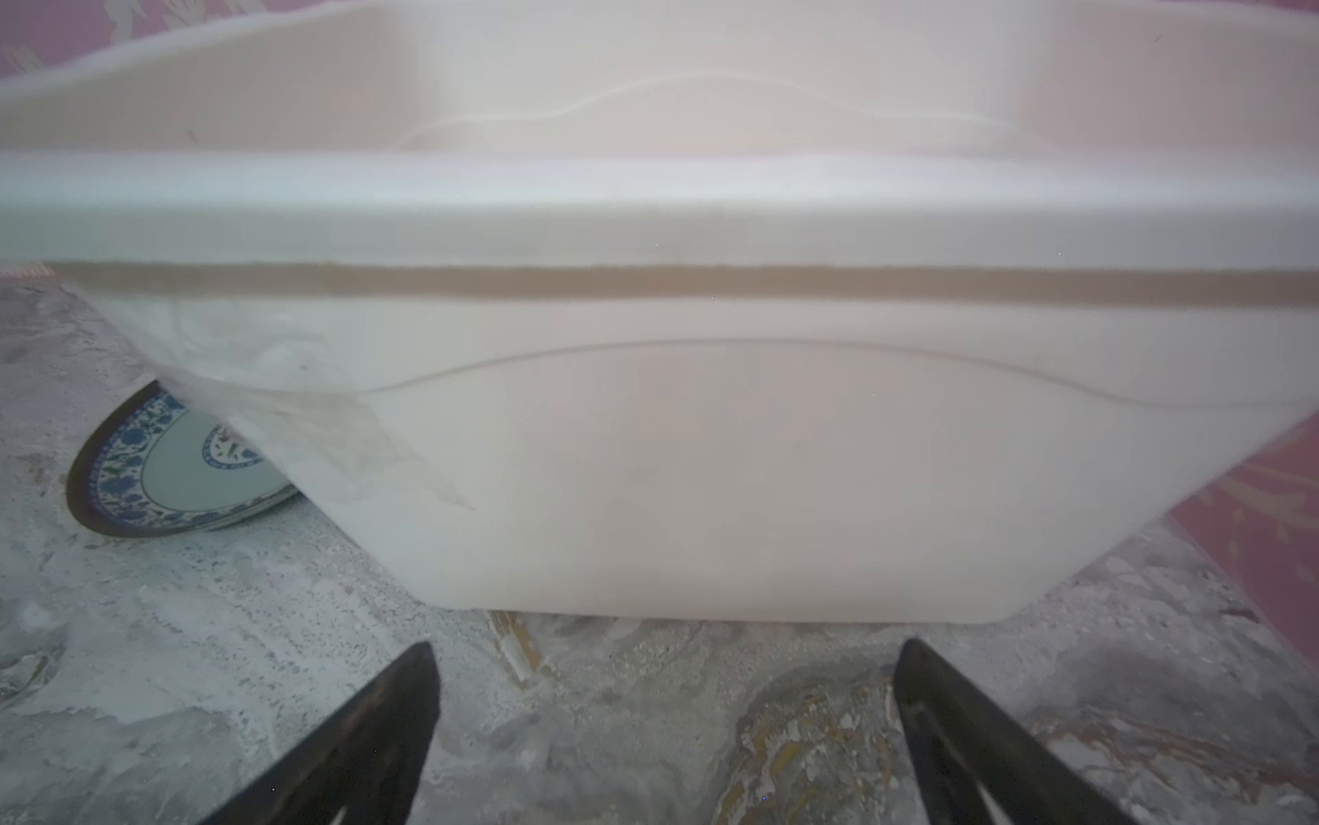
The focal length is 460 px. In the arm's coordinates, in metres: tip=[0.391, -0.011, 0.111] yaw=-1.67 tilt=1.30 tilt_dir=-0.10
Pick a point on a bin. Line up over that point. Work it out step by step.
Bin: pixel (713, 465)
Spot straight below the gripper: (665, 782)
Error right in the image: about 0.013 m
Error up in the image: about 0.037 m
Image right, in the arm's axes = (cos(yaw), sin(yaw)) = (cos(-1.67), sin(-1.67)) = (-0.099, -0.995)
Image up, in the arm's axes = (-sin(yaw), cos(yaw)) = (0.995, -0.099)
Move = error right * image right + error up * image up = 0.013 * (-0.099, -0.995) + 0.037 * (0.995, -0.099) = (0.036, -0.017) m
Goal = tip + move = (0.391, -0.011) + (0.036, -0.017) = (0.427, -0.028) m
Length of the move = sqrt(0.036^2 + (-0.017)^2) = 0.040 m
Lined up before moving (within 0.02 m)? 0.040 >= 0.02, so no
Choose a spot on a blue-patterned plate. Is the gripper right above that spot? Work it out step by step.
Blue-patterned plate: pixel (163, 485)
Spot straight below the gripper: (665, 782)
Error right in the image: about -0.264 m
Error up in the image: about 0.121 m
Image right, in the arm's axes = (cos(yaw), sin(yaw)) = (cos(-1.67), sin(-1.67)) = (-0.099, -0.995)
Image up, in the arm's axes = (-sin(yaw), cos(yaw)) = (0.995, -0.099)
Move = error right * image right + error up * image up = -0.264 * (-0.099, -0.995) + 0.121 * (0.995, -0.099) = (0.147, 0.251) m
Goal = tip + move = (0.391, -0.011) + (0.147, 0.251) = (0.538, 0.240) m
Length of the move = sqrt(0.147^2 + 0.251^2) = 0.291 m
Lined up (within 0.02 m)? 0.291 >= 0.02, so no
